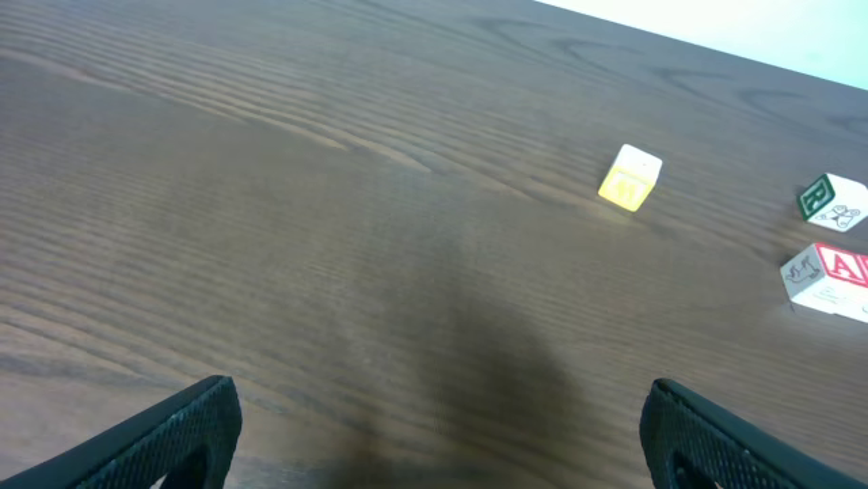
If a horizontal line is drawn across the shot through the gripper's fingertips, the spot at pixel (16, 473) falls below it.
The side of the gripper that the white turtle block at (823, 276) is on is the right.
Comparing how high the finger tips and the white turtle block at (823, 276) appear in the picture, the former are lower.
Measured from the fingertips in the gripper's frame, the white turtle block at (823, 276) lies 9.5 inches right, 2.5 inches down and 6.5 inches forward.
